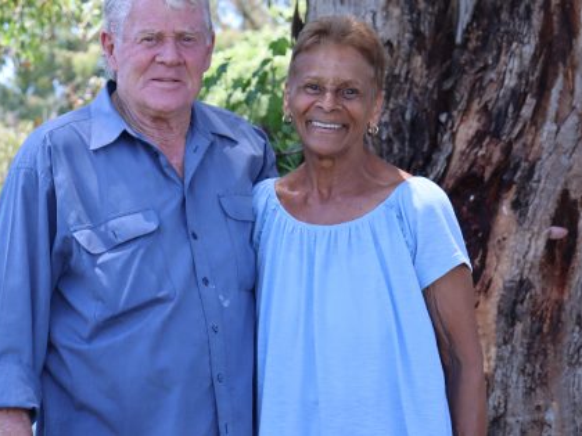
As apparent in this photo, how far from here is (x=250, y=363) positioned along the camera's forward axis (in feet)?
10.1

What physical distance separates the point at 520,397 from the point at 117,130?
1.74 m

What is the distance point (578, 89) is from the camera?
3.97 metres

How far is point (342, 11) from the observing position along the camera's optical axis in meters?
4.30

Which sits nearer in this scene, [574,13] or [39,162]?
[39,162]

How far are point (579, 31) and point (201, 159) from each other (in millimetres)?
1467

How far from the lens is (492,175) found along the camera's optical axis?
4.04 meters

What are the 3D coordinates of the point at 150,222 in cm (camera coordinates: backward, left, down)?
(-298, 33, 1)

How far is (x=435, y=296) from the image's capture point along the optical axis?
9.78 feet

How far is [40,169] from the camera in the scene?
115 inches

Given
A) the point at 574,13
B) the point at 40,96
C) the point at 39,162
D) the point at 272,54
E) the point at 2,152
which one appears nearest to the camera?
the point at 39,162

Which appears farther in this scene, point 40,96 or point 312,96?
point 40,96

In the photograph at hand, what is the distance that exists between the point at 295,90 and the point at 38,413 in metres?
1.00

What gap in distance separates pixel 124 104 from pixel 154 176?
0.23 m

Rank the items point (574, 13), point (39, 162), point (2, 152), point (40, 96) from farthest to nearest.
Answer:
point (40, 96) > point (2, 152) > point (574, 13) > point (39, 162)

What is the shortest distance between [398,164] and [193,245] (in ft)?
4.70

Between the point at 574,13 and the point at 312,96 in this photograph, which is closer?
the point at 312,96

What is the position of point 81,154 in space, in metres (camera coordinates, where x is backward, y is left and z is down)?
(-3.01, 0.50, -0.15)

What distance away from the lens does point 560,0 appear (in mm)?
4008

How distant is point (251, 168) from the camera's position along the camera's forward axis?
332 cm

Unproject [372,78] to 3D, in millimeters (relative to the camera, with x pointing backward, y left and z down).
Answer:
(-3123, -201, -347)

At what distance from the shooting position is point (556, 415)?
4051 mm

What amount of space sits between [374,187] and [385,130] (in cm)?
125
